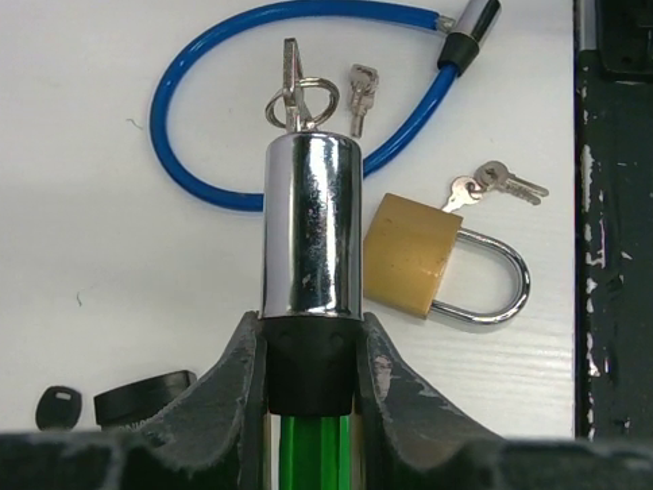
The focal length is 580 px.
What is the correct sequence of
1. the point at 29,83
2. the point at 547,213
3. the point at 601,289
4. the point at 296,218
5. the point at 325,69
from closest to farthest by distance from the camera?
the point at 296,218
the point at 601,289
the point at 547,213
the point at 325,69
the point at 29,83

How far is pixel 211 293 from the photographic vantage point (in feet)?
1.21

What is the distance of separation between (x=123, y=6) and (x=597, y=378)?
1.471 ft

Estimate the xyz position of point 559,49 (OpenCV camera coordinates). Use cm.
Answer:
(16.2, -13.6, 40.7)

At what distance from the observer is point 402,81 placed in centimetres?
41.3

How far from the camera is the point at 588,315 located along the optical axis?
331mm

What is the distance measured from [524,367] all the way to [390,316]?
80 millimetres

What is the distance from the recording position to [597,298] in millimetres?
335

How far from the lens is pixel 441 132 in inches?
15.44

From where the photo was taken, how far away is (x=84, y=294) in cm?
38.0

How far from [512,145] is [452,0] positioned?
132mm

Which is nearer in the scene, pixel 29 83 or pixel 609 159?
pixel 609 159

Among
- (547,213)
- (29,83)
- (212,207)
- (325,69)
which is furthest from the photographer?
(29,83)

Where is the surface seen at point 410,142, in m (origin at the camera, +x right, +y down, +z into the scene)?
(0.056, -0.069, 0.393)

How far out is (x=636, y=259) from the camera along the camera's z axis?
1.117 ft

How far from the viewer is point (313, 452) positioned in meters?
0.11

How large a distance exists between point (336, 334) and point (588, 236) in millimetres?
283

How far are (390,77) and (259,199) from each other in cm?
13.1

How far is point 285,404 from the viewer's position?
0.287 ft

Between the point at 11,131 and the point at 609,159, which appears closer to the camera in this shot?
the point at 609,159

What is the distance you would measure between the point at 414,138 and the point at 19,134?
29.8 centimetres

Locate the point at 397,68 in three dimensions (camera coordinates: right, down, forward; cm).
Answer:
(5.0, -12.6, 41.8)

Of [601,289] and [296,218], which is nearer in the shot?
[296,218]
